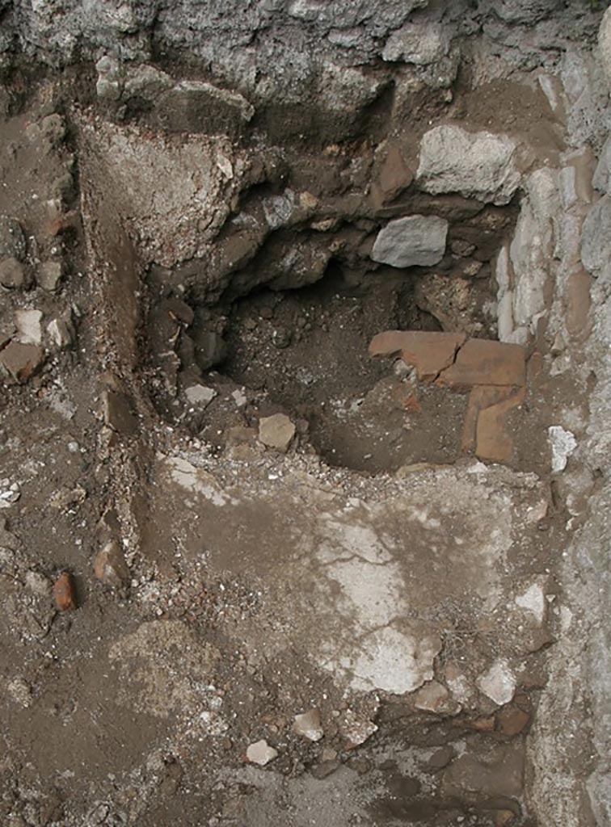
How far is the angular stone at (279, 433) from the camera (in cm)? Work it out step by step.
Opposite edges: (279, 413), (280, 452)
Physical span ≈ 17.4 cm
Span in pixels = √((280 - 279)² + (452 - 413)²) = 39 px
Focal length ≈ 700 px
Distance = focal length × physical span / span in pixels = 700 × 17.4 / 39 = 312.3 cm
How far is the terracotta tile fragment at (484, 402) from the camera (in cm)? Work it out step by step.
Opposite edges: (504, 386), (463, 451)
Physical span ≈ 35.8 cm
Span in pixels = √((504 - 463)² + (451 - 386)²) = 77 px
Distance = focal length × physical span / span in pixels = 700 × 35.8 / 77 = 325.5 cm
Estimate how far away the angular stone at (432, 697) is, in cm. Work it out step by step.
Opposite edges: (414, 699), (450, 699)
Physical span ≈ 13.2 cm
Span in pixels = 450 - 414 = 36 px
Distance = focal length × physical span / span in pixels = 700 × 13.2 / 36 = 256.7 cm
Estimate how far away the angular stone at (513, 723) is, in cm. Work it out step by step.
Opposite edges: (513, 705), (513, 737)
Physical span ≈ 11.9 cm
Span in pixels = 737 - 705 = 32 px
Distance = focal length × physical span / span in pixels = 700 × 11.9 / 32 = 260.3 cm
